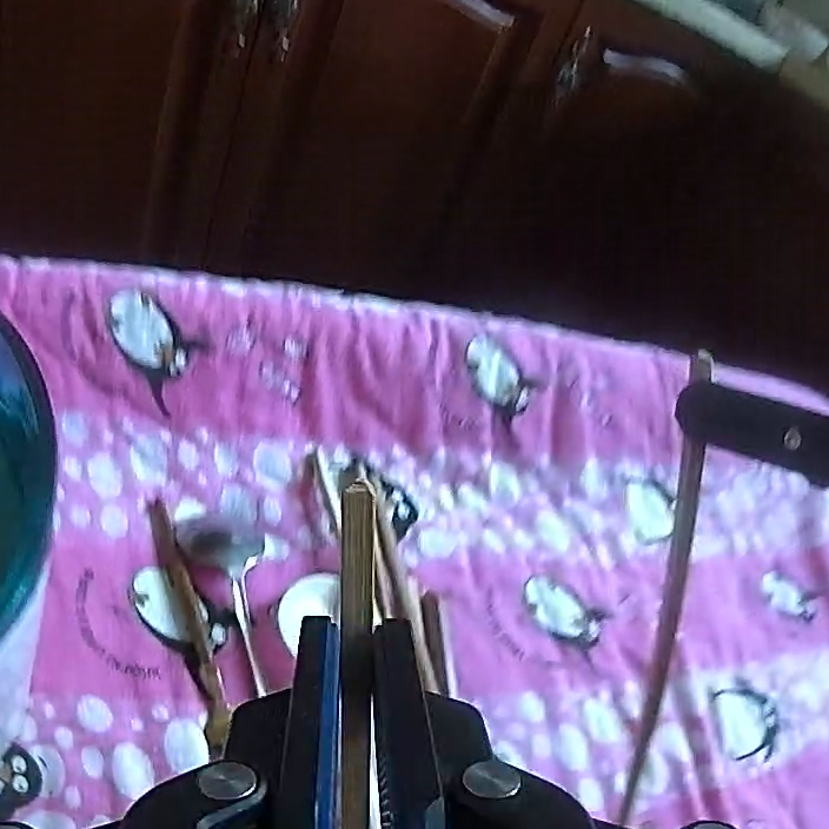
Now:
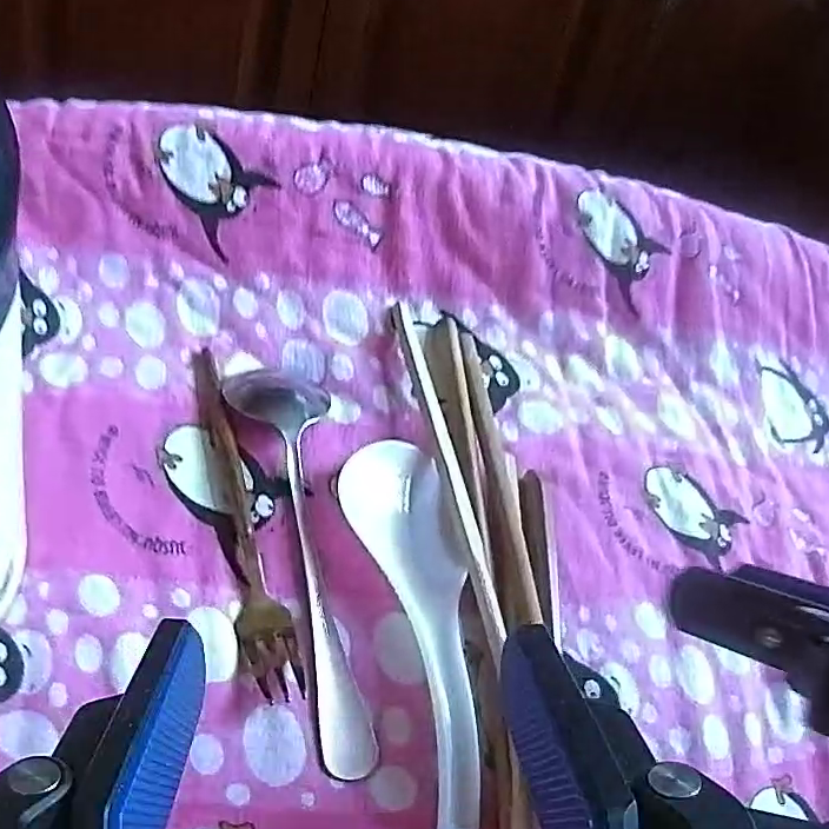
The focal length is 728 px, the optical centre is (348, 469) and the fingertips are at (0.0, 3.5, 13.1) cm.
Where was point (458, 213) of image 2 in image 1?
[365, 369]
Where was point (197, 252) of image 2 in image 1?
[144, 409]
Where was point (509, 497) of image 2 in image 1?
[412, 614]
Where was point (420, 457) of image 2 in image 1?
[340, 586]
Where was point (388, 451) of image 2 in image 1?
[315, 584]
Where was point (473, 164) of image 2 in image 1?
[378, 324]
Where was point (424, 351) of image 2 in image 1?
[338, 492]
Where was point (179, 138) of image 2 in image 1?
[126, 306]
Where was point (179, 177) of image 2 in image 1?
[127, 342]
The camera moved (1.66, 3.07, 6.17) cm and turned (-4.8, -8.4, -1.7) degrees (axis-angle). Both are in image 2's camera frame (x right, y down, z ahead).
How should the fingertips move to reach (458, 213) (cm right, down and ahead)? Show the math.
In image 1: (365, 369)
Lens distortion: too large to triangulate
Depth ≈ 30.6 cm
Right of the camera ≈ 4.9 cm
Down from the camera ≈ -11.3 cm
Offset = (right, down, depth) - fingertips = (4.9, -11.3, 30.6) - (0.0, 3.5, 13.1) = (4.9, -14.8, 17.5) cm
Is that point where the fingertips would close? no
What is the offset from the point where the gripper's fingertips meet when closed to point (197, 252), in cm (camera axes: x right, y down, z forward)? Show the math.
In image 1: (144, 409)
Lens distortion: too large to triangulate
Depth ≈ 29.1 cm
Right of the camera ≈ -6.3 cm
Down from the camera ≈ -9.1 cm
Offset = (right, down, depth) - fingertips = (-6.3, -9.1, 29.1) - (0.0, 3.5, 13.1) = (-6.3, -12.6, 16.0) cm
Is that point where the fingertips would close? no
